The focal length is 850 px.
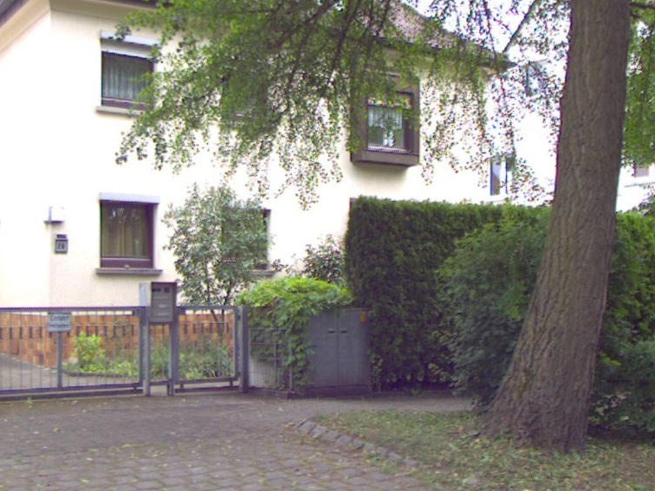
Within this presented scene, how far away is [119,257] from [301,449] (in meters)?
8.76

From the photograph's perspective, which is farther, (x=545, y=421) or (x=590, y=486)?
(x=545, y=421)

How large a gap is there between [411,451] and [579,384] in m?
1.56

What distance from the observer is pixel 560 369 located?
747 centimetres

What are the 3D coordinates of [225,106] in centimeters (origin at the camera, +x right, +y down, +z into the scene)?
(-109, -139, 900)

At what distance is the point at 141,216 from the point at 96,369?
349 cm

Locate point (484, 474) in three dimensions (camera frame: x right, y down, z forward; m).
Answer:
(1.17, 1.68, 6.66)

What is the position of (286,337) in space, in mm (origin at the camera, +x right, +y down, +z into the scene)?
(-576, 1203, 11672)

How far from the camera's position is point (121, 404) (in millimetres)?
9825

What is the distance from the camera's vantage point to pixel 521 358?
7.51 m

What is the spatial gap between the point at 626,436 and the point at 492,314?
1621mm

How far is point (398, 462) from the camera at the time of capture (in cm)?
709

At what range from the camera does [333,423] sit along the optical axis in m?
8.07

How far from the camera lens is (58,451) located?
7085mm

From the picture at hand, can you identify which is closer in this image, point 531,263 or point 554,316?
point 554,316

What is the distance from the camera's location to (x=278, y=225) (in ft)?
57.6

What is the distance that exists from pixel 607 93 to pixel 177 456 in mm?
4709

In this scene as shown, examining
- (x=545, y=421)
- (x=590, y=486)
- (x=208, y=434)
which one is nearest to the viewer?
(x=590, y=486)

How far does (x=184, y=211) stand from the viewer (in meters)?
15.1

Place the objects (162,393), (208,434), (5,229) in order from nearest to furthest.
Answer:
(208,434) < (162,393) < (5,229)

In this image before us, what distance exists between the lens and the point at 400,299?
12.6 metres

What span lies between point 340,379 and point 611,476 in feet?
17.9

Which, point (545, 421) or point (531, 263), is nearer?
point (545, 421)
